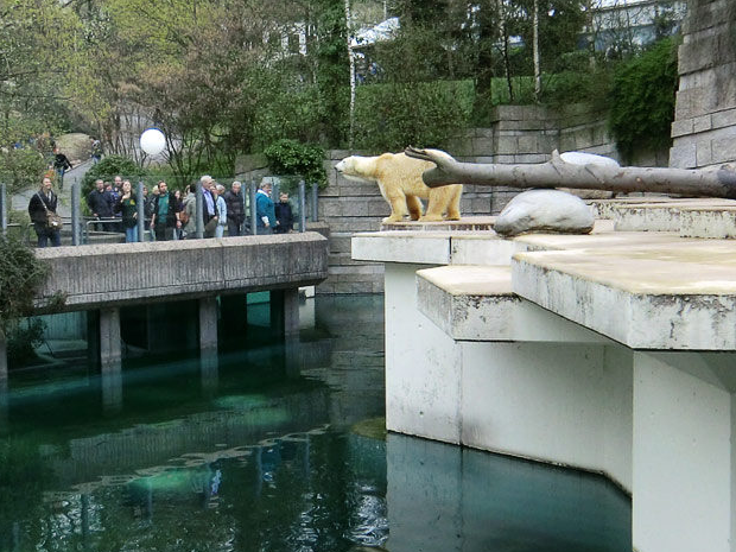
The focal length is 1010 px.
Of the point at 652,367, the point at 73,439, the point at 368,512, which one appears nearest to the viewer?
the point at 652,367

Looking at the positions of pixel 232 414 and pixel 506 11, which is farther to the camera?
pixel 506 11

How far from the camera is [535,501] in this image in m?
8.62

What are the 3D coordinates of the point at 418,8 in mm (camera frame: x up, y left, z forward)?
(7251, -1366, 27447)

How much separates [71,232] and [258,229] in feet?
14.8

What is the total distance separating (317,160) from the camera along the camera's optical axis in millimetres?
24512

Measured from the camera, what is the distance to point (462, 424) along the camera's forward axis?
10272mm

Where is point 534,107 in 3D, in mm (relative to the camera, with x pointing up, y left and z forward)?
(4240, -4183, 25628)

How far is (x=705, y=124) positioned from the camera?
57.5 feet

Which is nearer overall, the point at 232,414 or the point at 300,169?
the point at 232,414

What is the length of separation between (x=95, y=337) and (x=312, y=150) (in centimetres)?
983

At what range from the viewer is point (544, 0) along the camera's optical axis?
86.2ft

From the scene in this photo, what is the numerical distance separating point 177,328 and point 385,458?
29.0 ft

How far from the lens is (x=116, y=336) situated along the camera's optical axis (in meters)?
16.0

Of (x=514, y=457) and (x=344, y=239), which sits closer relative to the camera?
(x=514, y=457)

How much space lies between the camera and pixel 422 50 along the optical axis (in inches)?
1016

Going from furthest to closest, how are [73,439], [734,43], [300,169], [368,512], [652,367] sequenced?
1. [300,169]
2. [734,43]
3. [73,439]
4. [368,512]
5. [652,367]

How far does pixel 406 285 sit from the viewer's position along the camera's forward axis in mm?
10715

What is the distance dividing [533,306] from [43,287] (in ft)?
32.4

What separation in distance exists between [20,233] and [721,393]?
11.5 m

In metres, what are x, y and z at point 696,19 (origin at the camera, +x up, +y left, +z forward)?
(4.36, -5.56, 17.44)

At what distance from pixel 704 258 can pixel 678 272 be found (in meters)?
0.91

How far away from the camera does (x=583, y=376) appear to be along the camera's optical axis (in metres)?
9.11
